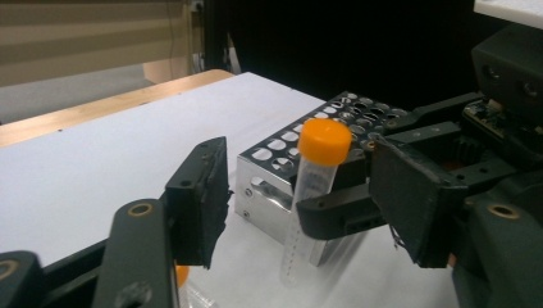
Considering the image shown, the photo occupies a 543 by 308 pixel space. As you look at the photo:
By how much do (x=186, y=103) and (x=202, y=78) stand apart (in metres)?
0.18

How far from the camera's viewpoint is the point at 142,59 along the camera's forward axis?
160.3 centimetres

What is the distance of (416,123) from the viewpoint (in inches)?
6.14

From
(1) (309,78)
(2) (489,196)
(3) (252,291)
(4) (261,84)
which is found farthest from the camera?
(1) (309,78)

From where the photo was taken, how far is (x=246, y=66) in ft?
5.07

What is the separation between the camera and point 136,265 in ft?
0.17

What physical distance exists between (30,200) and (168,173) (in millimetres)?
133

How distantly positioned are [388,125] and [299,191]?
2.84 inches

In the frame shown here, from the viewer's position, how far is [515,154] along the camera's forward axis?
116mm

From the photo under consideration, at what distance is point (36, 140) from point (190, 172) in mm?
396

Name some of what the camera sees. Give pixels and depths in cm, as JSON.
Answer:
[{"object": "tube", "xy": [316, 179], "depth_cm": 11.9}, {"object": "perforated metal rack", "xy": [282, 148], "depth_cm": 27.0}]

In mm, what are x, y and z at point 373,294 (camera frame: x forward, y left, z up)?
(233, -86, -118)

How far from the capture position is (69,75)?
136.2 centimetres

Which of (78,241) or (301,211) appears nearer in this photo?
(301,211)

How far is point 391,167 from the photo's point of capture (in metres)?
0.09

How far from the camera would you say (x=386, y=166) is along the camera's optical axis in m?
0.09

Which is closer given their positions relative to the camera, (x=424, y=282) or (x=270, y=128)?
(x=424, y=282)

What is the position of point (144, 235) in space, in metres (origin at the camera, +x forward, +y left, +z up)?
(0.059, 0.027, -0.017)
